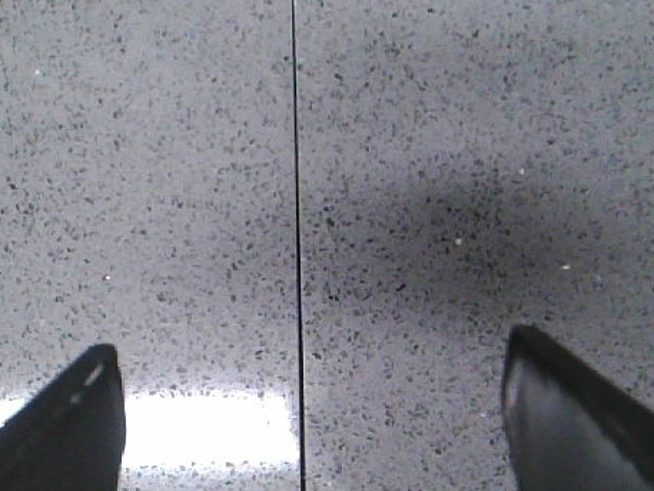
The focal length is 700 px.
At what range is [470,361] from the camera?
0.298m

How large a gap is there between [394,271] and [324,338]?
0.041m

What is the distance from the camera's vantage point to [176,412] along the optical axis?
0.293 m

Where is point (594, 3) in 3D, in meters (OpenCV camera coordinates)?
(0.117, -0.106, 0.307)

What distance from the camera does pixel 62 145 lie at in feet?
0.976

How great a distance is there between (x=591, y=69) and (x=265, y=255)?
0.162 meters

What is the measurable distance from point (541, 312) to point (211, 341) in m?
0.138

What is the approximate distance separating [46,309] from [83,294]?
16 mm

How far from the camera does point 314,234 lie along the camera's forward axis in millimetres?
299

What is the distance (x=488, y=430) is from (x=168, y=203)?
0.162 metres

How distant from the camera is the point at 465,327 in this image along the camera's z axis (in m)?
0.298

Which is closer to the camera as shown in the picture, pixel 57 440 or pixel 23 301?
pixel 57 440

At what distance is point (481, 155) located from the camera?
30.2 centimetres

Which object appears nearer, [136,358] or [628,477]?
[628,477]

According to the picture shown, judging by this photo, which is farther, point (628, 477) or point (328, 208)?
point (328, 208)

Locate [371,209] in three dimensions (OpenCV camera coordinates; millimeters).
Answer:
(19, -15, 300)

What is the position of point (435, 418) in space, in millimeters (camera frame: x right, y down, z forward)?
(44, 70, 296)

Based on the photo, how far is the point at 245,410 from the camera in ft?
0.965

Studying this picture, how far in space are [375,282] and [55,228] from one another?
0.450ft

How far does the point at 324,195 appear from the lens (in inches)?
11.80

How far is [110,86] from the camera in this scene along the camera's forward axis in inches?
11.79
